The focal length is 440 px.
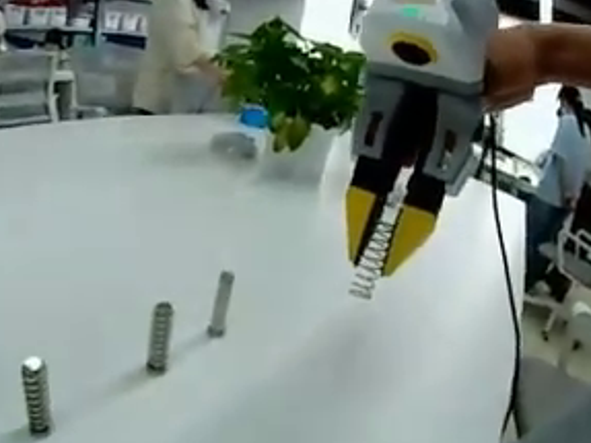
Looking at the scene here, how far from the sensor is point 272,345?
374mm

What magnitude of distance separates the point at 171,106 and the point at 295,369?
1.403 meters

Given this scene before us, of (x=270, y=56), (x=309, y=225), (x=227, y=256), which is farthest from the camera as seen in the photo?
(x=270, y=56)

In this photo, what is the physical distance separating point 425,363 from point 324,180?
0.640 m

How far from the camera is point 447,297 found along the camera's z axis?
0.575 m

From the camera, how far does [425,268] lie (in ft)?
2.129

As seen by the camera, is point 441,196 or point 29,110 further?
point 29,110

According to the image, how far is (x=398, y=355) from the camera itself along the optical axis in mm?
411

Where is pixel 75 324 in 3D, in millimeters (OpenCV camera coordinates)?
(-184, 84, 324)

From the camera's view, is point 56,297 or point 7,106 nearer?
point 56,297

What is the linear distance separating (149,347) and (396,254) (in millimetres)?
187

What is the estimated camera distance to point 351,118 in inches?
35.63

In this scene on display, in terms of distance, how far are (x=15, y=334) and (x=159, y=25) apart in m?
1.460

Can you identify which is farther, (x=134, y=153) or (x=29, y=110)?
(x=29, y=110)

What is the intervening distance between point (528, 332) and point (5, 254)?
2937 millimetres

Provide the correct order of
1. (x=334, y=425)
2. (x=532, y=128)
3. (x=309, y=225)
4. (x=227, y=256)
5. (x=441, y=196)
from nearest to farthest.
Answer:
(x=441, y=196)
(x=334, y=425)
(x=227, y=256)
(x=309, y=225)
(x=532, y=128)

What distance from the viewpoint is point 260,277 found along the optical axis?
1.601 feet

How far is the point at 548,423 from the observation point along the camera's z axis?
0.985ft

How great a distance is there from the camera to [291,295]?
46.6cm

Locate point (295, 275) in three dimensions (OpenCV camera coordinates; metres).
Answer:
(0.000, 0.063, 0.514)

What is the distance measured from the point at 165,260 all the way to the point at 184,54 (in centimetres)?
120.5

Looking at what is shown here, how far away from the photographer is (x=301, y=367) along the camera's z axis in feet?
1.163

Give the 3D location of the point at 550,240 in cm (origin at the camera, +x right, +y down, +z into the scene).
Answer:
(182.6, 4.1, 270.9)
